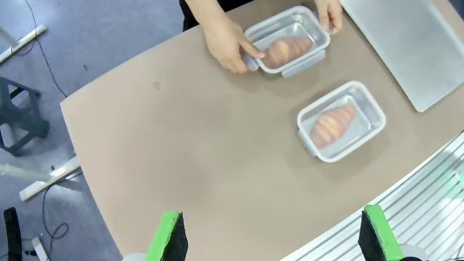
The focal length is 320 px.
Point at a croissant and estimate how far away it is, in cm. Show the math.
Location: (332, 123)
Edges: (322, 113), (343, 134)
Size in the image = √((343 - 322)² + (134 - 113)²) = 30 px
Actual size ≈ 6.7 cm
Depth = focal length × actual size / size in the image = 320 × 6.7 / 30 = 71.5 cm
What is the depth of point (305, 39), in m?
0.764
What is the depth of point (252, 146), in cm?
71.1
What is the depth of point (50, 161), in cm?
149.8
